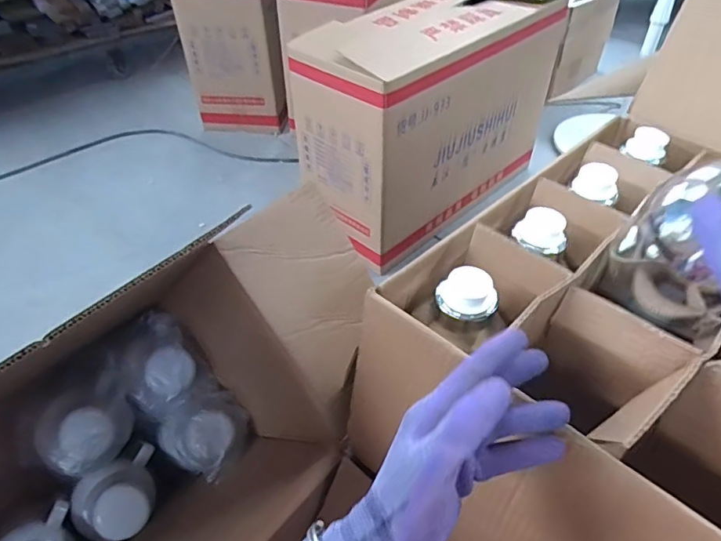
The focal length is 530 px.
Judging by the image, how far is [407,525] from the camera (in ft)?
0.957

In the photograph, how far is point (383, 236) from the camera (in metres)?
1.359

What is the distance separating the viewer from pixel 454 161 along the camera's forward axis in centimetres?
142.5

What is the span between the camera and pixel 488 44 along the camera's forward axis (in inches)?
51.14

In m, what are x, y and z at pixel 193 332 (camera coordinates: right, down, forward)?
(-0.270, 0.100, 0.856)

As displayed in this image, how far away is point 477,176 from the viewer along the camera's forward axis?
1.552 meters

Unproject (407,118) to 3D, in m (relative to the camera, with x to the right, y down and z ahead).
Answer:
(0.102, -0.335, 1.177)

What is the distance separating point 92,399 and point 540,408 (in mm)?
737

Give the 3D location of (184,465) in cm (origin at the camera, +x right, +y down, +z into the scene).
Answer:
(-28.2, 31.2, 83.8)

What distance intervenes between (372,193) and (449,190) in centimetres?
30.1

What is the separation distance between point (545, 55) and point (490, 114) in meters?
0.257

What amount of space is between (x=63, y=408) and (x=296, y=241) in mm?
489

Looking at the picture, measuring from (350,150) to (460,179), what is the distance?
394 mm

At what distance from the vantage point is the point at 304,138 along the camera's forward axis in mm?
1368

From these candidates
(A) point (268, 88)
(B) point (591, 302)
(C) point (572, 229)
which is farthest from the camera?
(A) point (268, 88)

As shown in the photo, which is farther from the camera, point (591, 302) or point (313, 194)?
point (313, 194)

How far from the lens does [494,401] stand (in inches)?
11.64

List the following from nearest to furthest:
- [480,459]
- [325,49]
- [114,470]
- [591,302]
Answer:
[480,459] < [591,302] < [114,470] < [325,49]

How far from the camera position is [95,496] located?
0.780 m

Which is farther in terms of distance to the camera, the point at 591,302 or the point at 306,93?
the point at 306,93

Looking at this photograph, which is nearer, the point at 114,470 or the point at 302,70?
the point at 114,470

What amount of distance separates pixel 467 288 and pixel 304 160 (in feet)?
3.408

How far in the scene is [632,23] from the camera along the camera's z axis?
2.304 m
